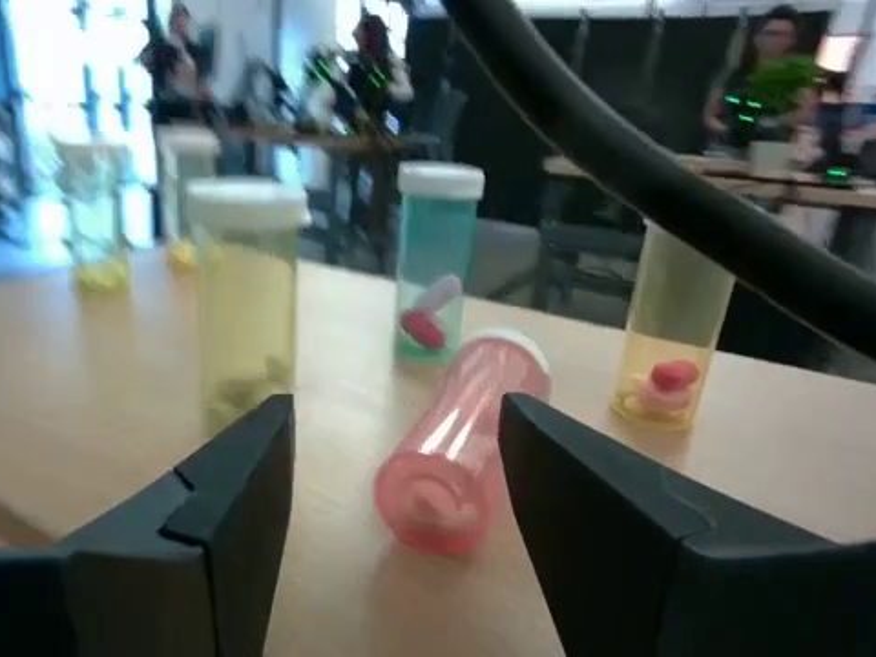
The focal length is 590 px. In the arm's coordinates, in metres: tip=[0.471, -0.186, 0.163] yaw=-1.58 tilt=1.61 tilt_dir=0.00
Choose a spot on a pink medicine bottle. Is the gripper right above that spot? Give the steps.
Pink medicine bottle: pixel (438, 477)
Going straight down, the gripper lands at: (407, 498)
Error right in the picture ≈ 0.007 m
Error up in the picture ≈ 0.002 m
Picture right, in the arm's axes = (cos(yaw), sin(yaw)) = (cos(-1.58), sin(-1.58)) = (-0.009, -1.000)
Picture up, in the arm's axes = (-sin(yaw), cos(yaw)) = (1.000, -0.009)
Move = error right · picture right + error up · picture up = 0.007 · (-0.009, -1.000) + 0.002 · (1.000, -0.009) = (0.002, -0.007) m
Goal = tip + move = (0.471, -0.186) + (0.002, -0.007) = (0.473, -0.193) m
Length of the move = √(0.002² + (-0.007)²) = 0.007 m
Lined up (within 0.02 m)? 0.007 < 0.02, so yes
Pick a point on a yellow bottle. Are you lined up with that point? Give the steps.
Yellow bottle: pixel (681, 281)
Going straight down, the gripper lands at: (407, 498)
Error right in the picture ≈ 0.072 m
Error up in the picture ≈ 0.049 m
Picture right, in the arm's axes = (cos(yaw), sin(yaw)) = (cos(-1.58), sin(-1.58)) = (-0.009, -1.000)
Picture up, in the arm's axes = (-sin(yaw), cos(yaw)) = (1.000, -0.009)
Move = error right · picture right + error up · picture up = 0.072 · (-0.009, -1.000) + 0.049 · (1.000, -0.009) = (0.048, -0.072) m
Goal = tip + move = (0.471, -0.186) + (0.048, -0.072) = (0.519, -0.258) m
Length of the move = √(0.048² + (-0.072)²) = 0.087 m
Lined up (within 0.02 m)? 0.087 ≥ 0.02, so no
